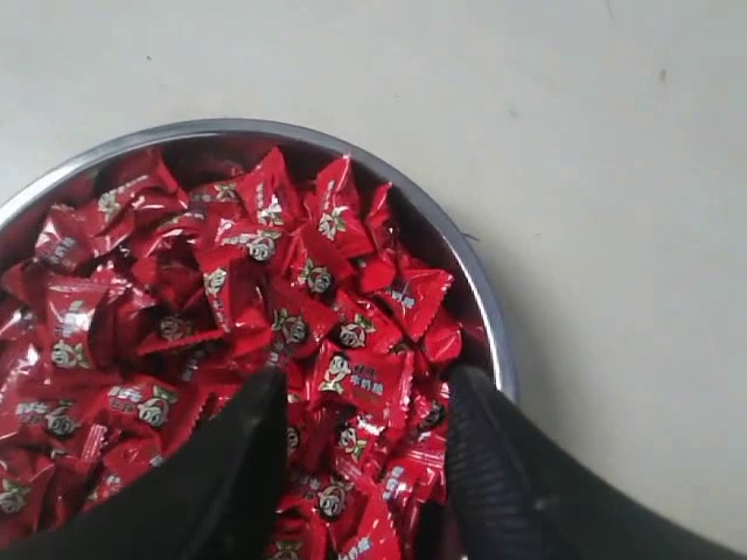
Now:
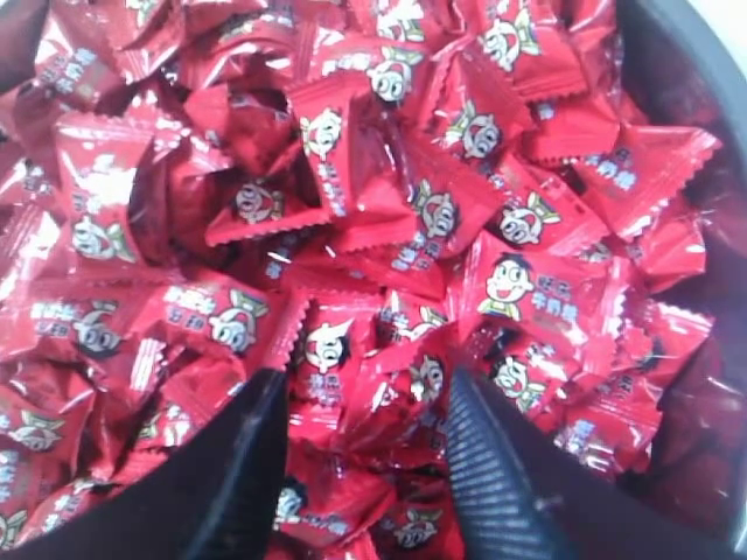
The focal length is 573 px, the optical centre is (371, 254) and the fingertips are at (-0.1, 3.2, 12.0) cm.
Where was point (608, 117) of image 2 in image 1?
[390, 265]
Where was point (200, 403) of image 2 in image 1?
[130, 471]
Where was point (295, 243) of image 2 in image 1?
[203, 356]
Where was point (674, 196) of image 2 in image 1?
[436, 311]
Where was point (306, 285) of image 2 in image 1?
[207, 383]
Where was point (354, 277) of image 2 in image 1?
[242, 376]
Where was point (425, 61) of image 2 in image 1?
[284, 236]
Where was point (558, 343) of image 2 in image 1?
[371, 409]
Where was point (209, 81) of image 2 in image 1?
[148, 253]
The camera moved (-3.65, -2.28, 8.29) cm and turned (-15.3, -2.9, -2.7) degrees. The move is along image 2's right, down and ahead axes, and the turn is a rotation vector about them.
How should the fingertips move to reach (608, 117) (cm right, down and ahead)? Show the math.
Match in image 1: (390, 265)
Lens distortion: small
Without the rotation = (390, 265) rotated by (15.3, 2.9, 2.7) degrees = (423, 110)
Disparity in x = 423 - 608 = -185 px
Pixels from centre = 423 - 371 = 52 px
Depth = (focal length × move right - pixels from centre × move ahead) / disparity = (573 × (-3.65) - 52 × 8.29) / (-185) = (-2091.45 - 431.08) / (-185) = -2522.53 / (-185) = 13.6 cm
Right of the camera = (x - centre x) × depth / focal length = (608 - 371) × 13.6 / 573 = 5.6 cm
Down from the camera = (y - centre y) × depth / focal length = (117 - 254) × 13.6 / 573 = -3.3 cm
From the fingertips = (right, down, depth) - fingertips = (5.6, -3.3, 13.6) - (-0.1, 3.2, 12.0) = (5.7, -6.5, 1.6) cm
If I closed now, would that point be between the fingertips? no
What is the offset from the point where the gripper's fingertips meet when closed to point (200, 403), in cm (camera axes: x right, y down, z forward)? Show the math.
Match in image 1: (130, 471)
Lens distortion: small
Without the rotation = (130, 471) rotated by (15.3, 2.9, 2.7) degrees = (171, 296)
Disparity in y = 296 - 403 = -107 px
Pixels from centre = 296 - 254 = 42 px
Depth = (focal length × move down - pixels from centre × move ahead) / disparity = (573 × (-2.28) - 42 × 8.29) / (-107) = (-1306.44 - 348.18) / (-107) = -1654.62 / (-107) = 15.5 cm
Right of the camera = (x - centre x) × depth / focal length = (200 - 371) × 15.5 / 573 = -4.6 cm
Down from the camera = (y - centre y) × depth / focal length = (403 - 254) × 15.5 / 573 = 4.0 cm
From the fingertips = (right, down, depth) - fingertips = (-4.6, 4.0, 15.5) - (-0.1, 3.2, 12.0) = (-4.5, 0.8, 3.5) cm
If I closed now, would that point be between the fingertips? no
